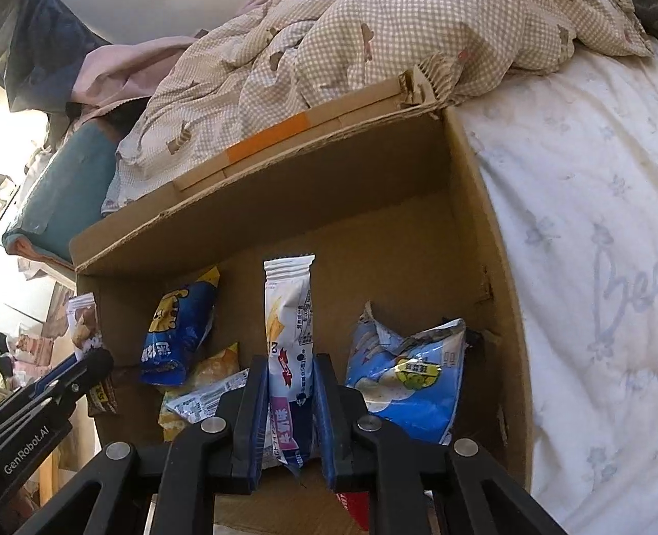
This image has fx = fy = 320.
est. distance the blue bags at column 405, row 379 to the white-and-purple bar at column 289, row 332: 6.3 cm
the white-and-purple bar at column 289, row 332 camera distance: 11.8 cm
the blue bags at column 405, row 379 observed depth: 14.0 cm
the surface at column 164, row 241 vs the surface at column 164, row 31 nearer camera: the surface at column 164, row 241
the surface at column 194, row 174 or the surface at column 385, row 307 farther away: the surface at column 194, row 174
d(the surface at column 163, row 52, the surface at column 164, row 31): 61.1 cm
